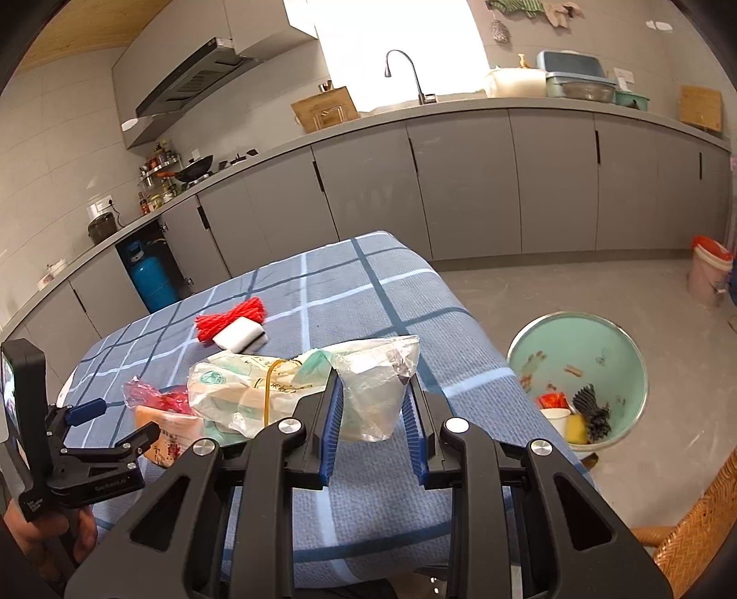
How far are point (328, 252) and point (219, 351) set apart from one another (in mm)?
287

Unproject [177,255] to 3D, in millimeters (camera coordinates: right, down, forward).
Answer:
(-1381, -346, 1691)

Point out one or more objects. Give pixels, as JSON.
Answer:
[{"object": "clear plastic bag", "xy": [369, 392]}]

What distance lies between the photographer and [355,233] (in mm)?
1329

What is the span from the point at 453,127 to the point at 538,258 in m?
0.708

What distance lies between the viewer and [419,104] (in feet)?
4.099

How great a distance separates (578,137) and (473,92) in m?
0.726

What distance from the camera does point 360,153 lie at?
109.5cm

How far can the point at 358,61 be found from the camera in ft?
4.089

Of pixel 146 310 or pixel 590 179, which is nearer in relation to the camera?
pixel 590 179

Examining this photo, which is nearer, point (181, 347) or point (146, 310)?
point (181, 347)

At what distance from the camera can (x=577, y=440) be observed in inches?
12.73

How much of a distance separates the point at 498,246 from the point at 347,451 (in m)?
1.220

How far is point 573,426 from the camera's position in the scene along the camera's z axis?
34.4cm

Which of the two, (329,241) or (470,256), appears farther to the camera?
(329,241)

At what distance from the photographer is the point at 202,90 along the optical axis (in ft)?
4.619

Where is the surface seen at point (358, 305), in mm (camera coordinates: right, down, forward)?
(-14, 3, 365)

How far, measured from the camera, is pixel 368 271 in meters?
0.438
